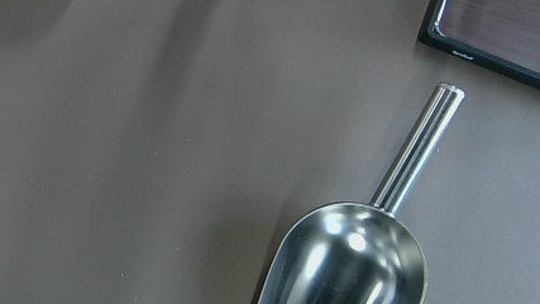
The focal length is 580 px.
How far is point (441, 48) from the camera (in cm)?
43.7
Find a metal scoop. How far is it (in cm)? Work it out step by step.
Pixel: (345, 281)
Opposite edges: (317, 209), (424, 286)
Apparent size = √((424 - 317)² + (286 - 209)²) = 132 px
Actual size ≈ 8.2 cm
Distance from the camera = focal length × actual size / apparent size = 580 × 8.2 / 132 = 36.0 cm
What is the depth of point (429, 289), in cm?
41.3
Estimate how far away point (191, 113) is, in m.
0.428
